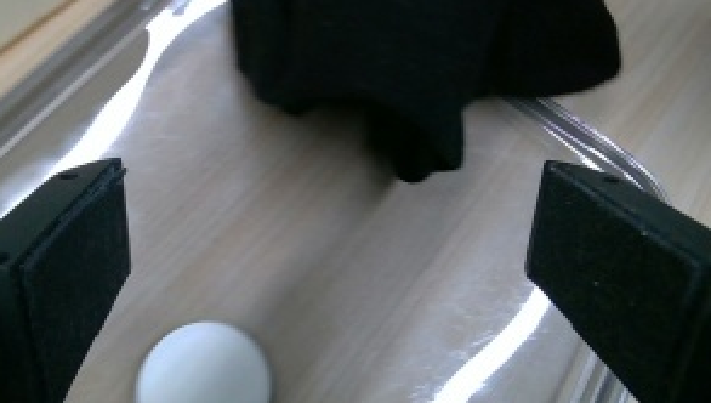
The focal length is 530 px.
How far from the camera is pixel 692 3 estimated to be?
0.814 ft

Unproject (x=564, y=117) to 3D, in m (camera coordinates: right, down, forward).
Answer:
(0.078, -0.032, 0.208)

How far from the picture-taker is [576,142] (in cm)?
20.5

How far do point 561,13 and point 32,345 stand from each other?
18.1 cm

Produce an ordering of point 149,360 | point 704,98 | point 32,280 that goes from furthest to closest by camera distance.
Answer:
point 704,98
point 149,360
point 32,280

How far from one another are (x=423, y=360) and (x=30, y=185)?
0.427 ft

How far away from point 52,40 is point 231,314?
0.361 ft

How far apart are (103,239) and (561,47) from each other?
0.547 feet

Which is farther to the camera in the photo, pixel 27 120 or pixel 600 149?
pixel 600 149

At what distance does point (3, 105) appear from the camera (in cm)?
15.4

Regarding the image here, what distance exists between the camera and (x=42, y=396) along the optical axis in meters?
0.06

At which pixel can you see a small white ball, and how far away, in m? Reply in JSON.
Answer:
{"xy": [205, 392], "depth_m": 0.139}

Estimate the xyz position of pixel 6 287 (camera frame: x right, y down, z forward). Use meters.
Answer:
(-0.041, 0.010, 0.058)

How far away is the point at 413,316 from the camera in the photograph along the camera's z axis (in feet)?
0.55

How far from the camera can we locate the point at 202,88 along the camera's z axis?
0.17 metres

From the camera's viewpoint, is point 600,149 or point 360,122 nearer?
point 360,122

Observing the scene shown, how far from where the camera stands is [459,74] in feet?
0.49

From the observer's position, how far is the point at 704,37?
9.55 inches
